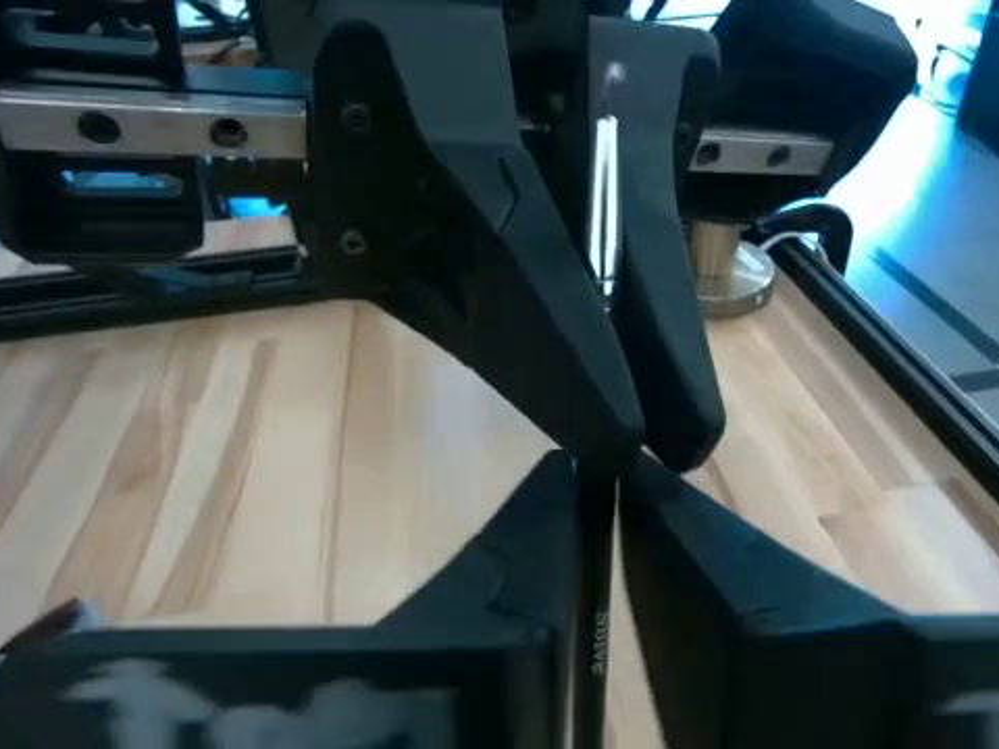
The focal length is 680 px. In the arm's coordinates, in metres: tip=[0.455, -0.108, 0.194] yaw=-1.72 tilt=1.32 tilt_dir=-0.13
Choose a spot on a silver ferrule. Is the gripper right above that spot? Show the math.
Silver ferrule: at (604, 157)
Spot straight below the gripper: (609, 482)
Offset right in the image ≈ 0.002 m
Offset up in the image ≈ 0.032 m
Image right, in the arm's axes = (cos(yaw), sin(yaw)) = (cos(-1.72), sin(-1.72)) = (-0.149, -0.989)
Image up, in the arm's axes = (-sin(yaw), cos(yaw)) = (0.989, -0.149)
Move = offset right * image right + offset up * image up = 0.002 * (-0.149, -0.989) + 0.032 * (0.989, -0.149) = (0.031, -0.007) m
New position = tip + move = (0.455, -0.108) + (0.031, -0.007) = (0.486, -0.115) m
Length of the move = sqrt(0.031^2 + (-0.007)^2) = 0.032 m
Lined up (within 0.02 m)? 0.032 >= 0.02, so no
